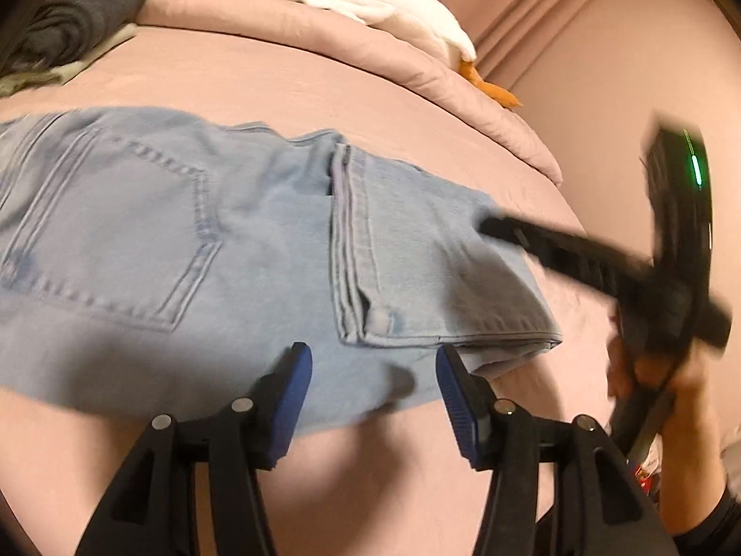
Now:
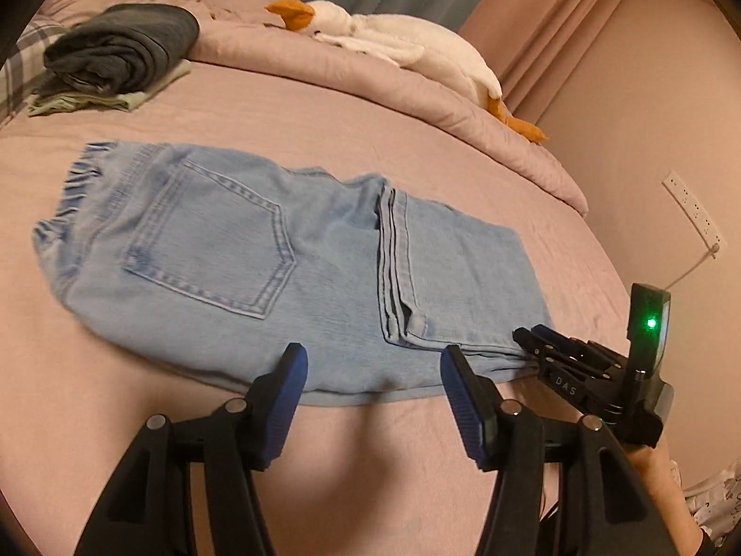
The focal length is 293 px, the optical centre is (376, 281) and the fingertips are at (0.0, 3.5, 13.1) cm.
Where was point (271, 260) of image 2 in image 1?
[189, 244]
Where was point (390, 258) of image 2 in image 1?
[344, 231]
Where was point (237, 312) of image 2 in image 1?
[137, 324]
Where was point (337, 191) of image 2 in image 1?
[280, 149]
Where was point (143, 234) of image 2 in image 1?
[26, 230]
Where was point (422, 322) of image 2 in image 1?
[386, 315]
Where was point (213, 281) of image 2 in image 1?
[109, 282]
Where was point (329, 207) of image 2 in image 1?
[268, 169]
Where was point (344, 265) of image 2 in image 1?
[287, 245]
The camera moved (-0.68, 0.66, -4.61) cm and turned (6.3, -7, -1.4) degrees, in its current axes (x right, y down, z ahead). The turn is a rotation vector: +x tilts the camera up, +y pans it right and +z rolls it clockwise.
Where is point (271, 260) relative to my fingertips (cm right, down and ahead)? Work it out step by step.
Same point in image 1: (189, 244)
Lens distortion: too large to triangulate
Depth ~ 16.6 cm
Right of the camera ~ -6.2 cm
Down from the camera ~ -1.2 cm
From the fingertips = (right, down, depth) - fingertips = (-6.2, -1.2, 16.6) - (0.0, 3.5, 13.1) = (-6.2, -4.7, 3.5) cm
If I closed now, would that point be between the fingertips? no
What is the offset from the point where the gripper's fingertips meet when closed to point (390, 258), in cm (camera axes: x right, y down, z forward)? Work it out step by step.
Same point in image 1: (344, 231)
Lens distortion: small
With the camera's turn undone = (344, 231) rotated by (-6.3, 7, 1.4) degrees = (381, 264)
Shift in x = 381 - 390 = -9 px, too small to triangulate
Depth ~ 21.0 cm
Right of the camera = (x - centre x) * depth / focal length = (390 - 376) * 21.0 / 293 = 1.0 cm
Down from the camera = (y - centre y) * depth / focal length = (258 - 281) * 21.0 / 293 = -1.6 cm
From the fingertips = (right, down, depth) - fingertips = (1.0, -1.6, 21.0) - (0.0, 3.5, 13.1) = (1.0, -5.1, 7.9) cm
If I closed now, would that point be between the fingertips? no
